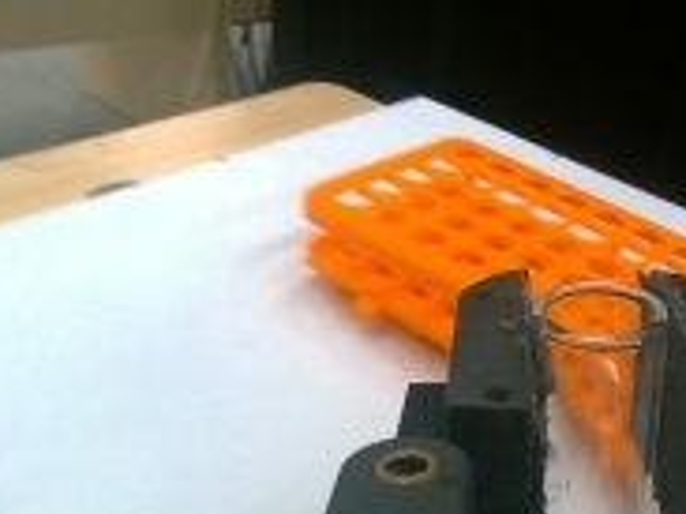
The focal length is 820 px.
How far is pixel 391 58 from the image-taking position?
1.536 meters

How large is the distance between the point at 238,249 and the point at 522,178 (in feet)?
0.497

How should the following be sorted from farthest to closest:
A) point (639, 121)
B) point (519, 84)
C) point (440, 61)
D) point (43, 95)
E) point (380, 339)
point (43, 95) → point (440, 61) → point (519, 84) → point (639, 121) → point (380, 339)

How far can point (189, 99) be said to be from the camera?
2.035 metres

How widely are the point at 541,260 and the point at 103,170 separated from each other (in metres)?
0.303

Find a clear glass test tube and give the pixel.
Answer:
(594, 500)

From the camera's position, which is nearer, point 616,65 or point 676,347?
point 676,347

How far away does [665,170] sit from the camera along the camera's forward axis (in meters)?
1.149

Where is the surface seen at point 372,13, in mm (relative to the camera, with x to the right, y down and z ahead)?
(60, -431, 1506)

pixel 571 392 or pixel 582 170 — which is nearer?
pixel 571 392

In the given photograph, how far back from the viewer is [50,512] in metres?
0.284

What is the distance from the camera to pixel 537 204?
1.318 ft

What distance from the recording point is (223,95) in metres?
1.987

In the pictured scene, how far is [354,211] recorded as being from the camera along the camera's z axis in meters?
0.380

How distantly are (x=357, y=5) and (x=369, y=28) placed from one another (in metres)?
0.043

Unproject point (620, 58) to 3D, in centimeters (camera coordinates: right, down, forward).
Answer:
(40.5, -29.3, 116.6)

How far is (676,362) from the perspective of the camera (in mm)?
87

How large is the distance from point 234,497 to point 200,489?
12 millimetres
